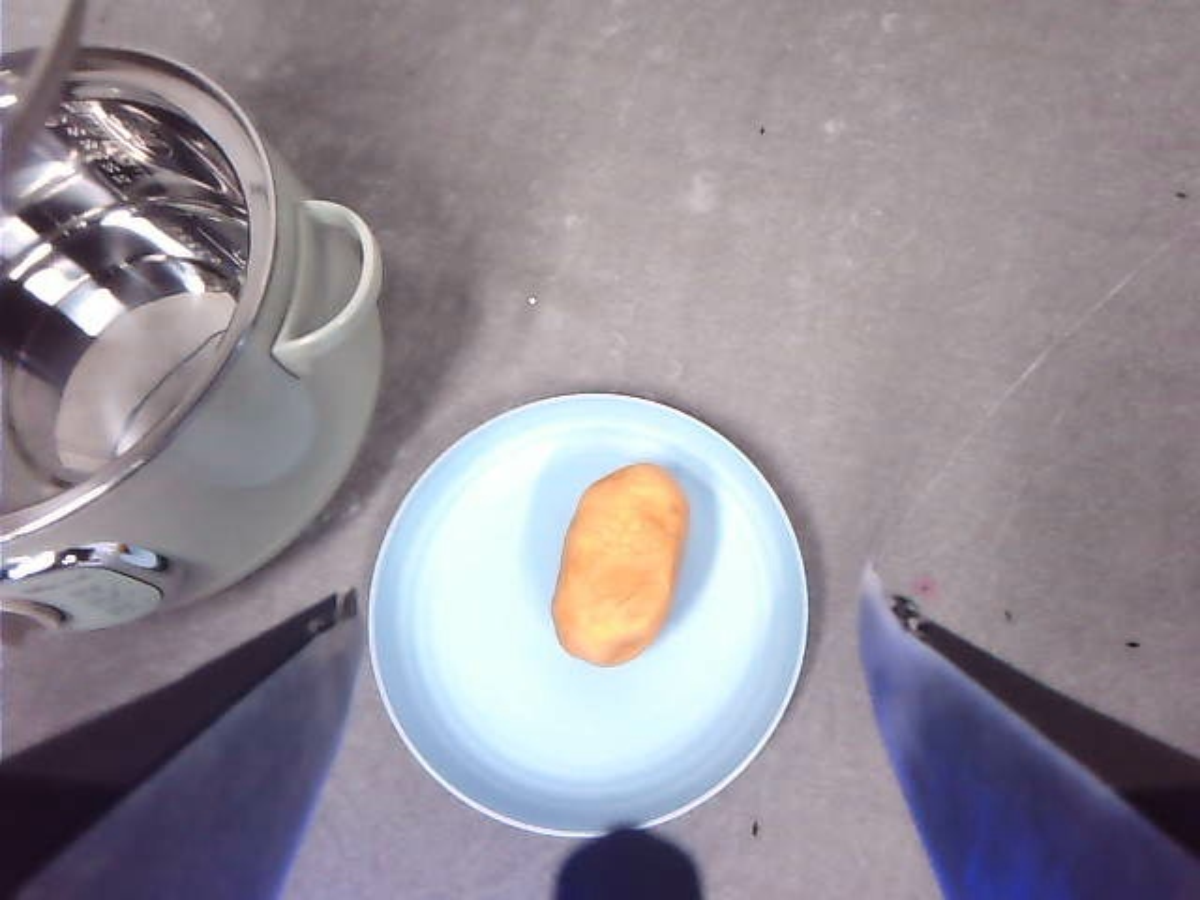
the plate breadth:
20cm
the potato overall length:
9cm
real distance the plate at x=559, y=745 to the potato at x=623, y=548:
10cm
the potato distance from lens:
36cm
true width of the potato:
5cm
